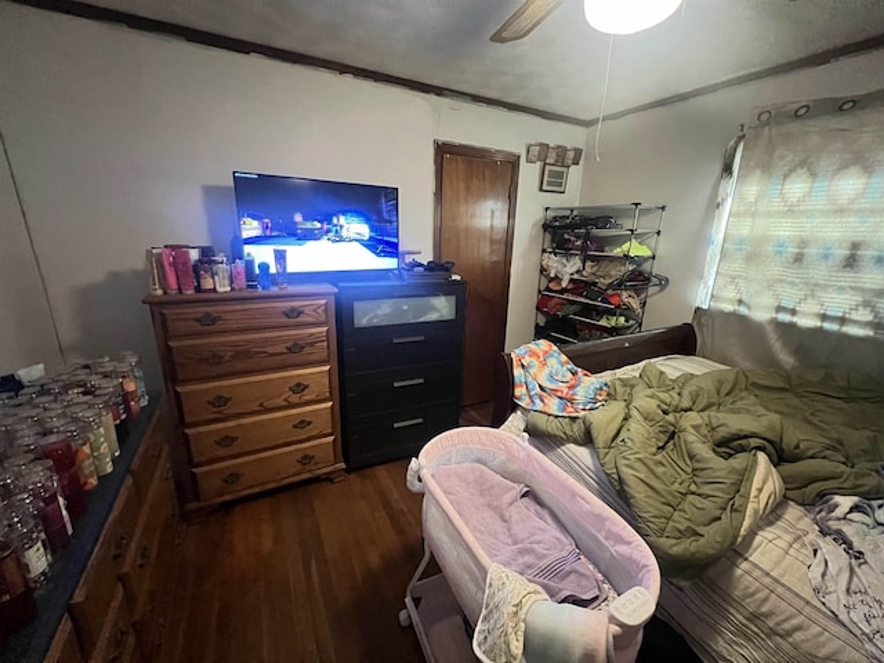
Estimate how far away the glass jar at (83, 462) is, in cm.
94.8
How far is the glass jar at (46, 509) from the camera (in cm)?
76.9
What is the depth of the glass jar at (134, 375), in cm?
144.6
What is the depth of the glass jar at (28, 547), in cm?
68.9
